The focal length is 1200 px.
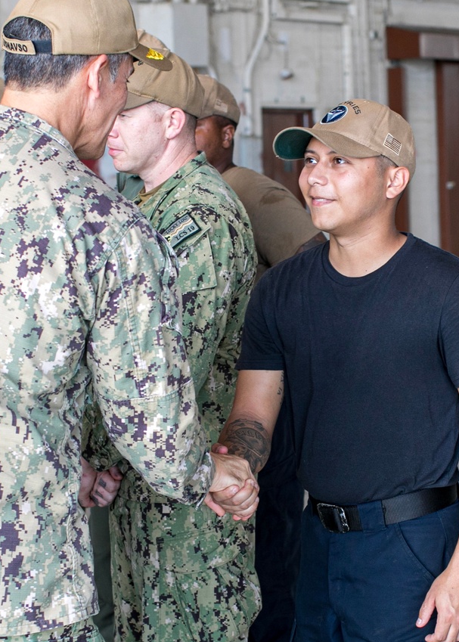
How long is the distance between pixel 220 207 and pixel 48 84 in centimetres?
84

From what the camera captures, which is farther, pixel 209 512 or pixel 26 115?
pixel 209 512

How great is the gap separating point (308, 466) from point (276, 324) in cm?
30

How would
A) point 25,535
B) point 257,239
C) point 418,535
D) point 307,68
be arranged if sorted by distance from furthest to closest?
1. point 307,68
2. point 257,239
3. point 418,535
4. point 25,535

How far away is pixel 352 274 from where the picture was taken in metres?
2.36

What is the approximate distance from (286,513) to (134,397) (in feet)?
6.21

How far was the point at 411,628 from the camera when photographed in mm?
2207

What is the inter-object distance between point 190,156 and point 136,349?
1.06 m

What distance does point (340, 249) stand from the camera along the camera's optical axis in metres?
2.37

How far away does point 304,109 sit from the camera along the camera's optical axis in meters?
16.2

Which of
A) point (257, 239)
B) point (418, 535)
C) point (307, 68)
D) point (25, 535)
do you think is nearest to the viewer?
point (25, 535)

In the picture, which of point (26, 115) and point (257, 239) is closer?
point (26, 115)

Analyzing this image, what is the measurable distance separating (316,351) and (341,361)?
0.06m

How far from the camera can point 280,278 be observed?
248cm

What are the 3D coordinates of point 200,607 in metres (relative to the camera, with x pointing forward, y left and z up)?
(2.65, 0.06, -0.63)

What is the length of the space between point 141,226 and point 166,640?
118 cm

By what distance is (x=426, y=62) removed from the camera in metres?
17.9

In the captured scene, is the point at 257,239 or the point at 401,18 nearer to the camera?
the point at 257,239

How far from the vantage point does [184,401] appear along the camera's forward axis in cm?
187

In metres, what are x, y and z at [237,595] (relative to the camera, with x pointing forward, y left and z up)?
(2.71, -0.02, -0.62)

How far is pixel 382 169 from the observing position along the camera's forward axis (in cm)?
236

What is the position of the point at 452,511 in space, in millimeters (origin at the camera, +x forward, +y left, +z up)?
(2281, -422, -361)

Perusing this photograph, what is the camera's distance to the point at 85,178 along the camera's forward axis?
180cm
